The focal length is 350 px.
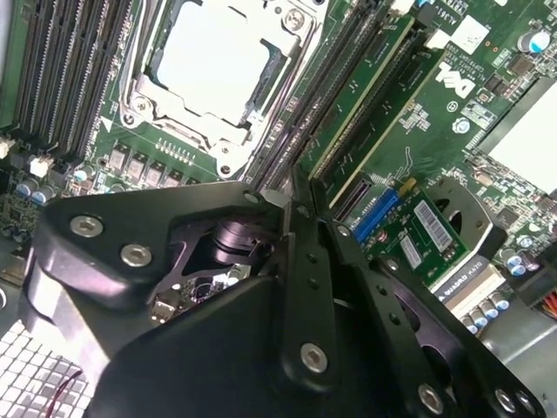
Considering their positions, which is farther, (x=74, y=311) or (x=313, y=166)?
(x=313, y=166)

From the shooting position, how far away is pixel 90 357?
0.063 metres

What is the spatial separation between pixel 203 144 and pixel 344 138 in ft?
0.239

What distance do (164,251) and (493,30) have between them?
168mm

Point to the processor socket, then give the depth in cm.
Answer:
(213, 61), 15.6 cm

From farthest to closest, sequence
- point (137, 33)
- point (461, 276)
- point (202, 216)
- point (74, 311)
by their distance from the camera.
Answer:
1. point (137, 33)
2. point (461, 276)
3. point (202, 216)
4. point (74, 311)

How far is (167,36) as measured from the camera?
0.153 m

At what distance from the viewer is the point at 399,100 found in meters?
0.146

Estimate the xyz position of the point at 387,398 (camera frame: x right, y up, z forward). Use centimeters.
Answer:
(2.2, -3.8, 6.8)

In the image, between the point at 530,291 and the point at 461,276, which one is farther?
the point at 530,291

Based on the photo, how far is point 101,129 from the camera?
0.182 meters

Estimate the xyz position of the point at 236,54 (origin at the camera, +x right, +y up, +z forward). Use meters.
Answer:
(-0.018, 0.069, 0.155)

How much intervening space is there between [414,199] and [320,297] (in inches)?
4.19

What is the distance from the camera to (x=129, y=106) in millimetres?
172

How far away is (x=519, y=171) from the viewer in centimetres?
17.6

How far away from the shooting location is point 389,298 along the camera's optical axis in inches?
3.77

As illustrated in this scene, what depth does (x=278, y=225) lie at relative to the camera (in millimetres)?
124

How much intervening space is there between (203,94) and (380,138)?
8.5 cm
